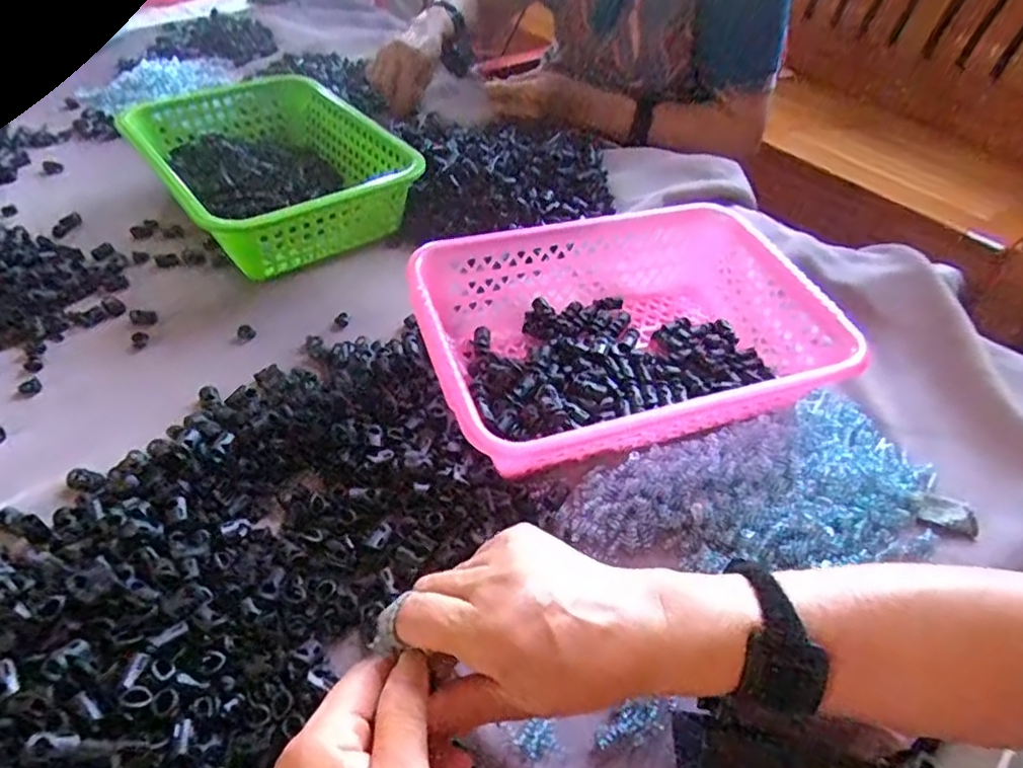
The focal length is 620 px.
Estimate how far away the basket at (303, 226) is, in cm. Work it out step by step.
Endpoints: (141, 157), (424, 157)
Physical size ≈ 30.7 cm
Size in pixels = 424 - 141 = 283 px
Distance from the camera = focal length · physical size / size in pixels = 620 · 30.7 / 283 = 67.3 cm
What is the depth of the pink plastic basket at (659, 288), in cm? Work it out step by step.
Endpoints: (448, 408), (845, 314)
Physical size ≈ 32.2 cm
Size in pixels = √((845 - 448)² + (408 - 314)²) = 408 px
Distance from the camera = focal length · physical size / size in pixels = 620 · 32.2 / 408 = 48.9 cm
